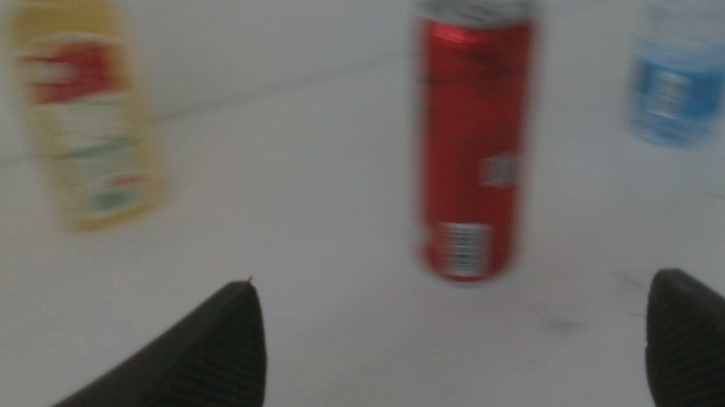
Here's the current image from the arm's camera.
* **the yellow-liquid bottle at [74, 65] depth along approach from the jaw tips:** 9.3 inches
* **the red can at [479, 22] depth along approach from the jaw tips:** 6.7 inches
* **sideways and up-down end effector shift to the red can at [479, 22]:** Right: 0.6 inches, up: 1.1 inches
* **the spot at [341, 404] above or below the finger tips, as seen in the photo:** Below
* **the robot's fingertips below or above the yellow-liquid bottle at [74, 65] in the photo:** Below
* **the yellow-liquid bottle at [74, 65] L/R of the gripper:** Left
